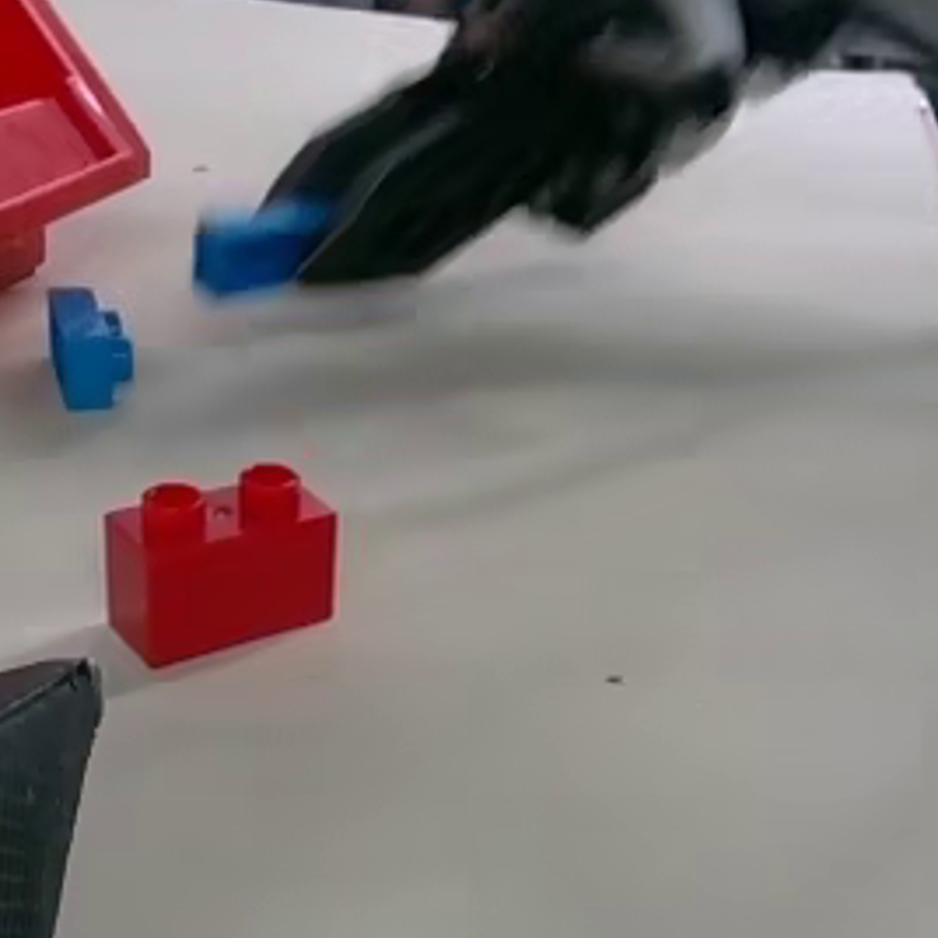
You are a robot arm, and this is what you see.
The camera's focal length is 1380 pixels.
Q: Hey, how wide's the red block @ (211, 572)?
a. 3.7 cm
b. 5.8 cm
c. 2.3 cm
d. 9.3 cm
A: c
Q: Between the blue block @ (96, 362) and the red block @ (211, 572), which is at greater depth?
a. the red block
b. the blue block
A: b
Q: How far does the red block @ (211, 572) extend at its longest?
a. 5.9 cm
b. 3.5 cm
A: b
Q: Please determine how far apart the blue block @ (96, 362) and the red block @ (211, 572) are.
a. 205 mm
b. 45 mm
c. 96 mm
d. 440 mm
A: c
